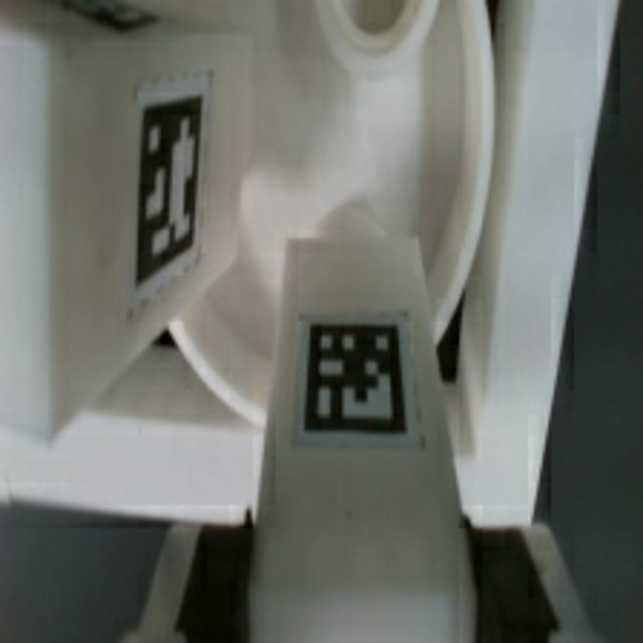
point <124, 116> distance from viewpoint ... 83 mm
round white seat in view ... Yes
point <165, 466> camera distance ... 147 mm
